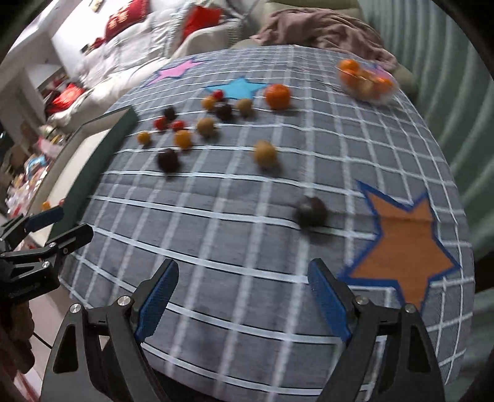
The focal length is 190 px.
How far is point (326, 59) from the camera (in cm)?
35.1
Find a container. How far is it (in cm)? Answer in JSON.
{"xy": [367, 79], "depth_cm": 19.8}
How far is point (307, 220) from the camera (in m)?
0.13
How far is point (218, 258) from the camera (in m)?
0.15
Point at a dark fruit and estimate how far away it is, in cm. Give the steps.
Location: (312, 212)
Edges: (293, 212), (328, 212)
Size in pixels = 328 - 293 = 35 px
Actual size ≈ 2.7 cm
Depth = focal length · actual size / size in pixels = 190 · 2.7 / 35 = 14.7 cm
